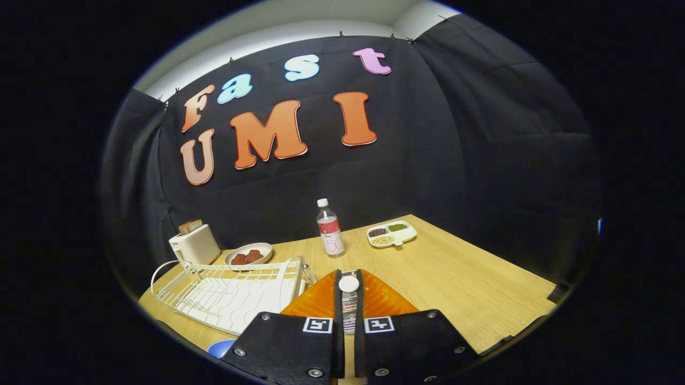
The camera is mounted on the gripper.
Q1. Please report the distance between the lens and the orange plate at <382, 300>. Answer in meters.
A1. 0.093 meters

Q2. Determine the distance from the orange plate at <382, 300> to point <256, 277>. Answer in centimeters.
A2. 44.4 centimeters

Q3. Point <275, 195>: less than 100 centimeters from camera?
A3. yes

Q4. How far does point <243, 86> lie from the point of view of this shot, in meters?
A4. 0.607 meters

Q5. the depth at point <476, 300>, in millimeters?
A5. 187 millimeters

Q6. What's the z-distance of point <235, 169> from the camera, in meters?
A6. 0.666 meters

